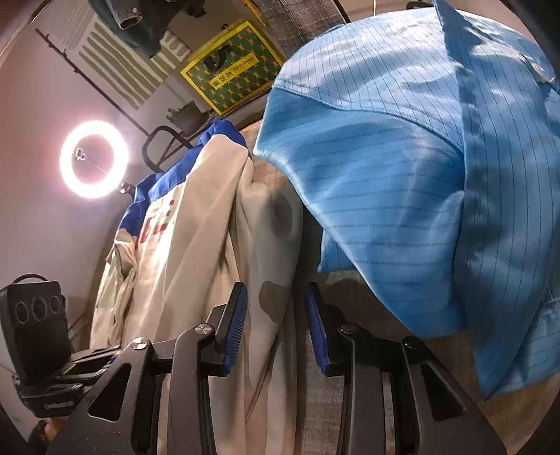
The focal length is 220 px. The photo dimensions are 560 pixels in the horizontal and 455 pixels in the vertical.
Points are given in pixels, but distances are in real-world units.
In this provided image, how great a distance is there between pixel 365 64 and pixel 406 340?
131 millimetres

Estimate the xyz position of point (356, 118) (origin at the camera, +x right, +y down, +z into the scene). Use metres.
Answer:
(0.032, -0.046, 0.074)

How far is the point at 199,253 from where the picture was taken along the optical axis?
0.145 meters

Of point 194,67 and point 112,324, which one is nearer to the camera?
point 112,324

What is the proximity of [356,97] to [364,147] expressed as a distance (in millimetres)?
31

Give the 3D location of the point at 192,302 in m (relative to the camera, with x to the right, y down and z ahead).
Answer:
(-0.057, 0.047, 0.134)

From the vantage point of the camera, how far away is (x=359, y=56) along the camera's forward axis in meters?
0.085

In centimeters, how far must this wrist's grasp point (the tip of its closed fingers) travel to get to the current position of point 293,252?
2.8

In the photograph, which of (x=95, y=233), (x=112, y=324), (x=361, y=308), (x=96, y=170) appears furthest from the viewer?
(x=95, y=233)

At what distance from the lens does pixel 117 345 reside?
227 millimetres

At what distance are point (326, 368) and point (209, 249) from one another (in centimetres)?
11.2

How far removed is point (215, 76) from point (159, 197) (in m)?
0.557

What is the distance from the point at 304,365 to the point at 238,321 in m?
0.056

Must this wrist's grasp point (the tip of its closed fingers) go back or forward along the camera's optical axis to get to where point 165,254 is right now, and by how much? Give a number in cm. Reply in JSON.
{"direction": "forward", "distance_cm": 12.4}

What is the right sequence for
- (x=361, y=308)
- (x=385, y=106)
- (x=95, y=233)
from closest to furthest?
(x=385, y=106), (x=361, y=308), (x=95, y=233)

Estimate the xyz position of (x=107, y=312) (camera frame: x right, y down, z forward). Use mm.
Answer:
(-305, 144, 281)

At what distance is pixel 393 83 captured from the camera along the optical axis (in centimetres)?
6.4

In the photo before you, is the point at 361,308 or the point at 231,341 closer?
the point at 231,341

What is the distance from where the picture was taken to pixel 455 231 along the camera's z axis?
4.6cm

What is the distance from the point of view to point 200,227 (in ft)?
0.498

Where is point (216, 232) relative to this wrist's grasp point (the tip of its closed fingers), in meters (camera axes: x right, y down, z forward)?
(-0.044, -0.037, 0.025)

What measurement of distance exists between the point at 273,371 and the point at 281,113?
157mm

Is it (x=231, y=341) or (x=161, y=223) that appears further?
(x=161, y=223)

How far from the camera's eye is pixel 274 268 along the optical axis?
0.450ft

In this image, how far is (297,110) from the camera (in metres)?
0.104

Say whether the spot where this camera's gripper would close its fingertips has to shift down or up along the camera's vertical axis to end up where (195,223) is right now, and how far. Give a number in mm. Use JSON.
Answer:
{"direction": "up", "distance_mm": 43}

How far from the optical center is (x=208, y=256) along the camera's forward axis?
147 millimetres
